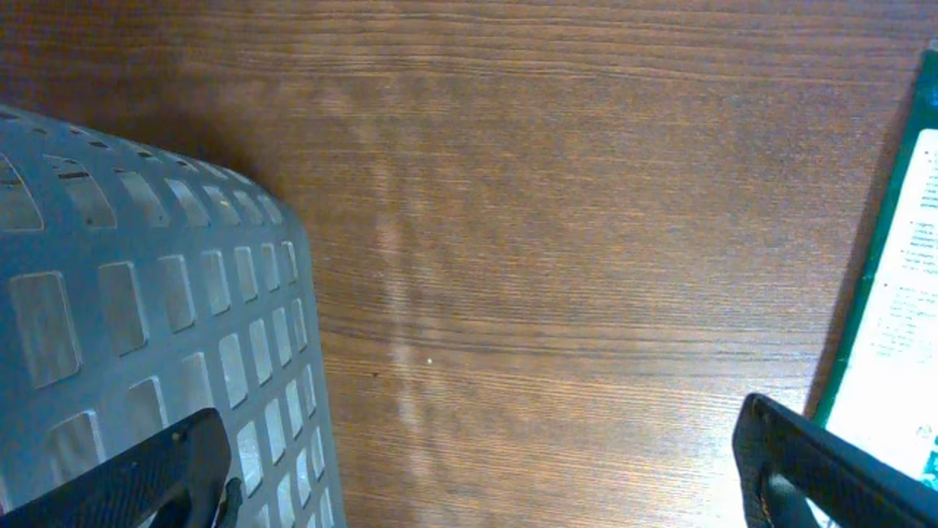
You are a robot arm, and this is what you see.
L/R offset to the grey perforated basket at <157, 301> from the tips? left by 9.9 cm
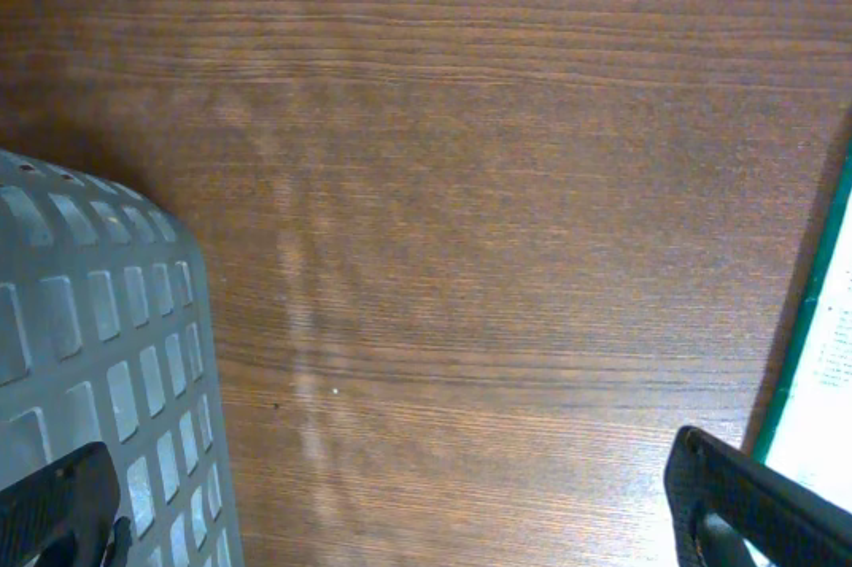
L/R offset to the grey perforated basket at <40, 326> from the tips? left by 10.0 cm
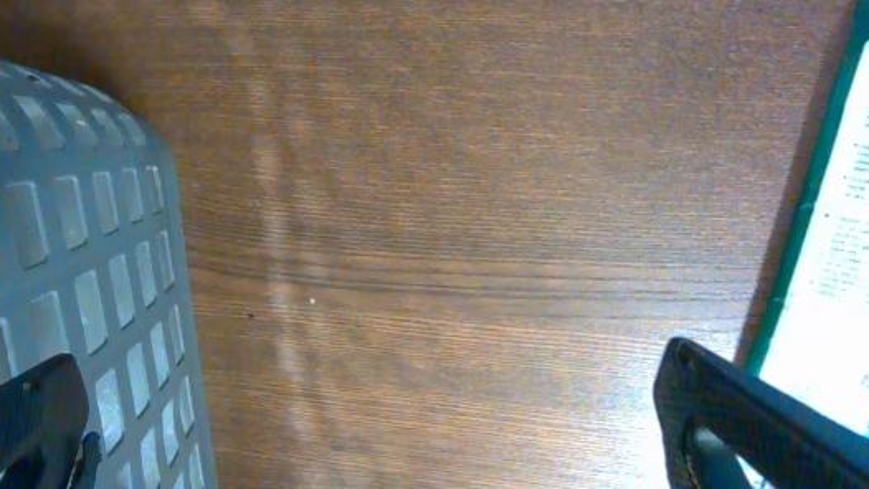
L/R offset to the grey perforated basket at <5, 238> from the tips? left by 9.9 cm
